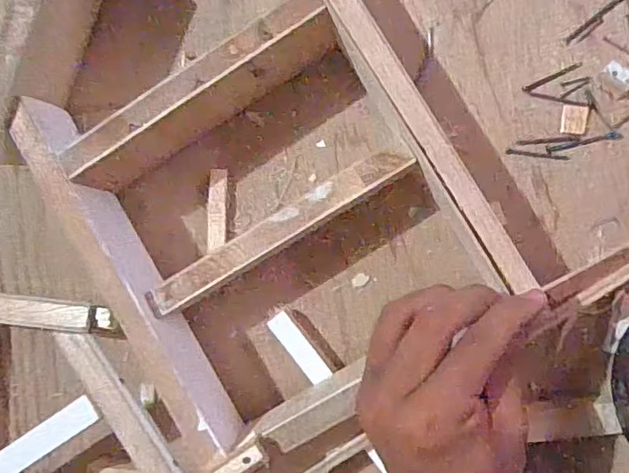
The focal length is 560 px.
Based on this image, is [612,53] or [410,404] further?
[612,53]

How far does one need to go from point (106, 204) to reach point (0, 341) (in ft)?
0.469

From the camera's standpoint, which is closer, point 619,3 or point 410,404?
point 410,404

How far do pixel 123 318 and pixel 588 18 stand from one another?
0.342 metres

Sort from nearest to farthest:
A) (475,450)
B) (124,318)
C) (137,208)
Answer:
1. (475,450)
2. (124,318)
3. (137,208)

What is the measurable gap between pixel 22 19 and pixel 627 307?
0.407 m

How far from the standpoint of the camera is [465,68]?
362mm

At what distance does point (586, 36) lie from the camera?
353 mm

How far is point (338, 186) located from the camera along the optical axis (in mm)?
326

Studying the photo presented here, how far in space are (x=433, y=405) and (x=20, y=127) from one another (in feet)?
0.903

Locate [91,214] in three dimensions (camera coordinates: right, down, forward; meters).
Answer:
(-0.135, -0.013, 0.340)

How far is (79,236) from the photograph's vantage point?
32.8 centimetres

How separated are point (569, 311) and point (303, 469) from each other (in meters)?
0.200

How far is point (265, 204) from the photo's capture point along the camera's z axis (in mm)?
380

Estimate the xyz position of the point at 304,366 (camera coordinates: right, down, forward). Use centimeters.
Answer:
(-0.7, 8.5, 36.7)

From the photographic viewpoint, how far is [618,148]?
355 millimetres

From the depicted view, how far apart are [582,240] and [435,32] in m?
0.163

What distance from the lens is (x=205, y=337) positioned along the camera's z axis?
0.384m

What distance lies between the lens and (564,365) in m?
0.362

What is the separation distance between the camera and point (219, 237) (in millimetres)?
377

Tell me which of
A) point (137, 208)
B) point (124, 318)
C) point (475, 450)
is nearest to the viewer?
point (475, 450)

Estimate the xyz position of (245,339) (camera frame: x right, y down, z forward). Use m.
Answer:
(-0.048, 0.071, 0.388)

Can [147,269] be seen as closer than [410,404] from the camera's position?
No
